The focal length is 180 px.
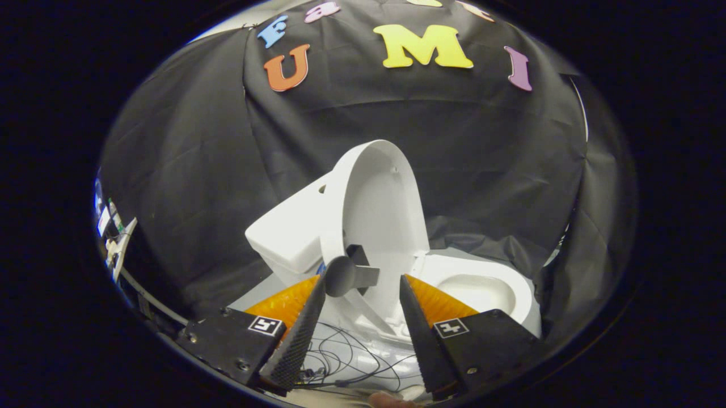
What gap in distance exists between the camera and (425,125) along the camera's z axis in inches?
28.23

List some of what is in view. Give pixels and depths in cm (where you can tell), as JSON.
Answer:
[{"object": "dark round knob", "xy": [340, 276]}, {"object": "white toilet", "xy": [295, 235], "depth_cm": 21.8}, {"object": "booth wall", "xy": [187, 170]}]

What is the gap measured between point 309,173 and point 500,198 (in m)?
1.107

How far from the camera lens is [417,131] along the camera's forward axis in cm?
75.1

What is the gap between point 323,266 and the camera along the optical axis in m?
0.225

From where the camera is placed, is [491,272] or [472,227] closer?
[491,272]

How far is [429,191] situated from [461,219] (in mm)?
296

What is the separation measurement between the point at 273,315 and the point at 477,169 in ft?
3.176

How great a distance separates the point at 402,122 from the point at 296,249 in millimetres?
769

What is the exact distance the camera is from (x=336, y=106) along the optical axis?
745 millimetres

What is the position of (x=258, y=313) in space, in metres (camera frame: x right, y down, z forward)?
(-0.064, 0.073, 0.074)

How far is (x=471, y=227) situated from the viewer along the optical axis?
1.009 meters

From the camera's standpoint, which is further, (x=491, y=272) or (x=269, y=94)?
(x=269, y=94)

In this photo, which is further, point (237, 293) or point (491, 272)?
point (237, 293)

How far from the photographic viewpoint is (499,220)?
0.875m

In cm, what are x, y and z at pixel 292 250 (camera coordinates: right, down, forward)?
(-8.8, 5.9, 19.6)

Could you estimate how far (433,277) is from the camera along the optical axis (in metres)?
0.488

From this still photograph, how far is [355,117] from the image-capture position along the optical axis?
0.769 metres
